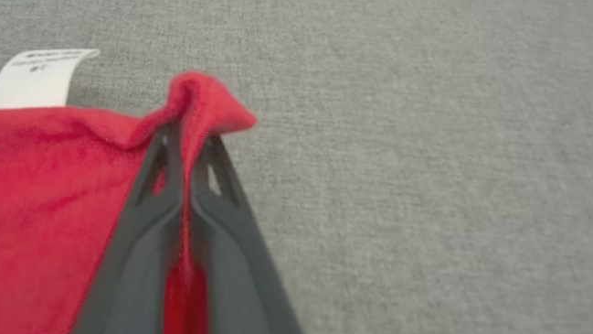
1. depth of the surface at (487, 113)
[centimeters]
The surface at (487, 113) sits about 18.7 centimeters away.
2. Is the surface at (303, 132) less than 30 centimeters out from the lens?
Yes.
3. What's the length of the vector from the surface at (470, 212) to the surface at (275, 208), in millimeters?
64 millimeters
